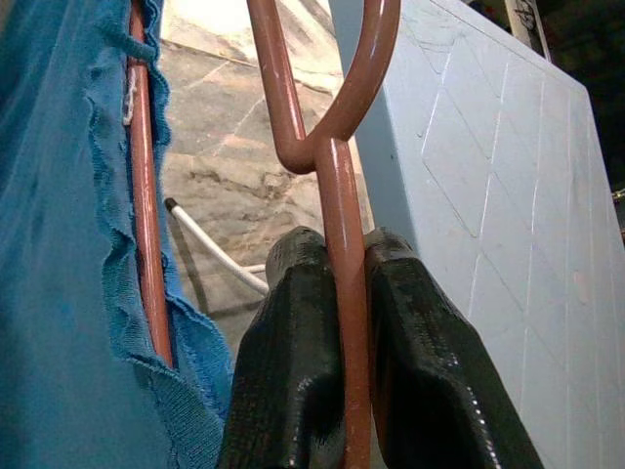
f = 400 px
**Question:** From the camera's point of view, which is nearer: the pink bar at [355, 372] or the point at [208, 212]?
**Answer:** the pink bar at [355, 372]

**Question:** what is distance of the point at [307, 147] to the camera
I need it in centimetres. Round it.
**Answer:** 9 cm

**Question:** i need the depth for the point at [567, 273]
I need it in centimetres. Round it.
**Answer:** 58 cm

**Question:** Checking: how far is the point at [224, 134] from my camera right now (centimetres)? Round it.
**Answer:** 108 cm

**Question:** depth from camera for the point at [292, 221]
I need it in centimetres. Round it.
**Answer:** 118 cm

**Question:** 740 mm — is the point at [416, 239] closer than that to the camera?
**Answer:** yes

